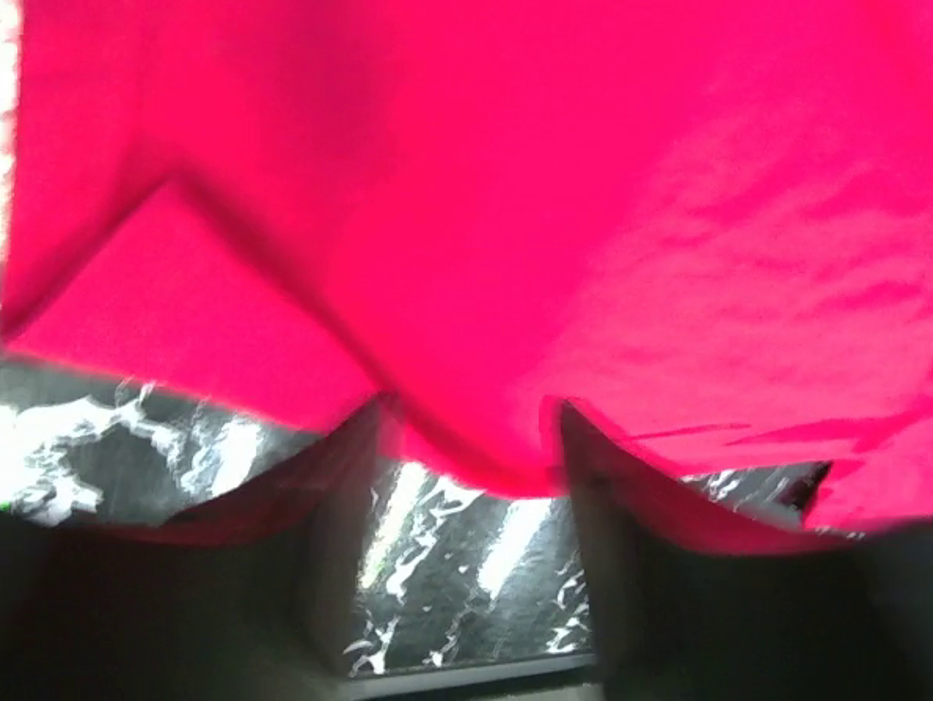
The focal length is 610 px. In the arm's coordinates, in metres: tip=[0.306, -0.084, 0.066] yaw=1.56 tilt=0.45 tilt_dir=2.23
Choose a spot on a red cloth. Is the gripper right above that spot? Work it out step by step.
Red cloth: at (658, 183)
Going straight down, the gripper lands at: (409, 298)
Offset right in the image: about 0.084 m
Offset up in the image: about 0.029 m
Image right, in the arm's axes = (cos(yaw), sin(yaw)) = (cos(1.56), sin(1.56)) = (0.011, 1.000)
Image up, in the arm's axes = (-sin(yaw), cos(yaw)) = (-1.000, 0.011)
Move = offset right * image right + offset up * image up = 0.084 * (0.011, 1.000) + 0.029 * (-1.000, 0.011) = (-0.028, 0.084) m
New position = tip + move = (0.306, -0.084) + (-0.028, 0.084) = (0.278, 0.000) m
Distance to move = sqrt((-0.028)^2 + 0.084^2) = 0.089 m
Lined up (within 0.02 m)? 0.089 >= 0.02, so no
